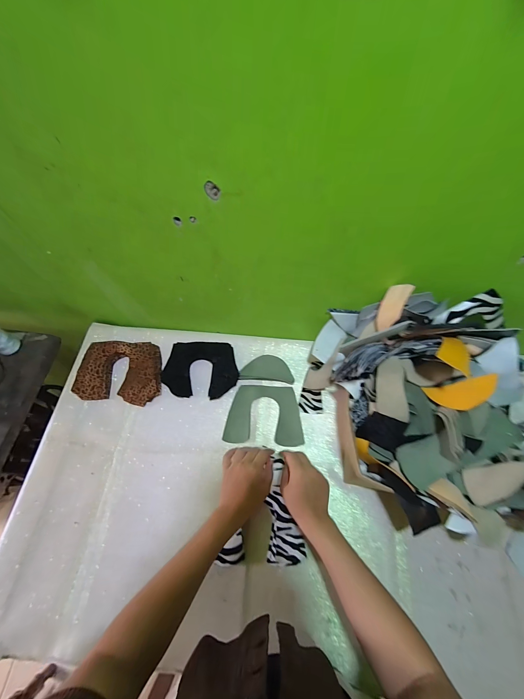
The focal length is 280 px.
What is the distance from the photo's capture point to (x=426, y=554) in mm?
437

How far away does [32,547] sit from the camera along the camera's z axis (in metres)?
0.474

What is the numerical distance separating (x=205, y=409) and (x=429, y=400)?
0.422 m

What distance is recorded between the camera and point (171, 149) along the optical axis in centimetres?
35.6

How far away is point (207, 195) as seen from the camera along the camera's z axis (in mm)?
401

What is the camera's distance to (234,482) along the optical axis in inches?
16.42

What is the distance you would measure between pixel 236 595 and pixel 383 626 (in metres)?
0.245

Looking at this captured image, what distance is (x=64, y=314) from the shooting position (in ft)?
2.198

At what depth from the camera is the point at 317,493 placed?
0.403 metres

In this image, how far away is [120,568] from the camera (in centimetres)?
46.7

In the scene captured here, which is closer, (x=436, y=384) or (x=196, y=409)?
(x=436, y=384)

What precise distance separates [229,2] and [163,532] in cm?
68.2

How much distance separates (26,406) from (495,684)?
3.181 ft

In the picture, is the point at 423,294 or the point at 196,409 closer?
the point at 423,294

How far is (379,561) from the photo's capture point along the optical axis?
43.6cm

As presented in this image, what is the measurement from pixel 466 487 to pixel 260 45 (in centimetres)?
59.1

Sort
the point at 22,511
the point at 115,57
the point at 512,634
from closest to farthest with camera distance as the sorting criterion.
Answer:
the point at 115,57
the point at 512,634
the point at 22,511

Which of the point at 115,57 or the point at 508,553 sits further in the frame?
the point at 508,553

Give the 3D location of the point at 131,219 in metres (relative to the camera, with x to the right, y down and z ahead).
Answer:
(-0.191, -0.188, 0.450)

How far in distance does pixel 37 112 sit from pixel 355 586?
662 millimetres

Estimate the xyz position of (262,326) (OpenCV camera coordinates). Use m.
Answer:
(0.004, -0.043, 0.634)

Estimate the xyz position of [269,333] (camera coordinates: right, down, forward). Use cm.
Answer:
(2.0, -3.0, 64.7)

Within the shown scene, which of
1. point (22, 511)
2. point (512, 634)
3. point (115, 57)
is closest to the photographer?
point (115, 57)
